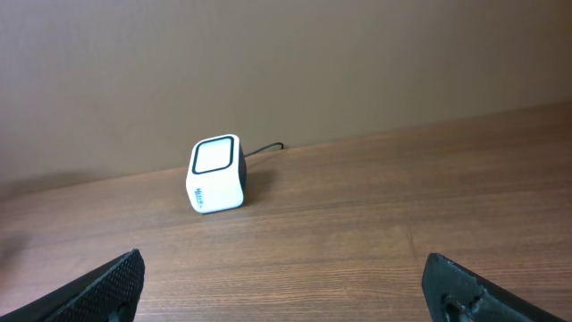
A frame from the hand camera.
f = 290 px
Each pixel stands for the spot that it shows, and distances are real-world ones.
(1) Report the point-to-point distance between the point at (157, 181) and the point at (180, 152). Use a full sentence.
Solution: The 3D distance between the point at (157, 181) and the point at (180, 152) comes to 8.3 centimeters.
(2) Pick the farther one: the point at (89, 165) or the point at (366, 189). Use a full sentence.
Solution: Between the point at (89, 165) and the point at (366, 189), the object deeper in the scene is the point at (89, 165).
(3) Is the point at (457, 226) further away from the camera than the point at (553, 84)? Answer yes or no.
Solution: no
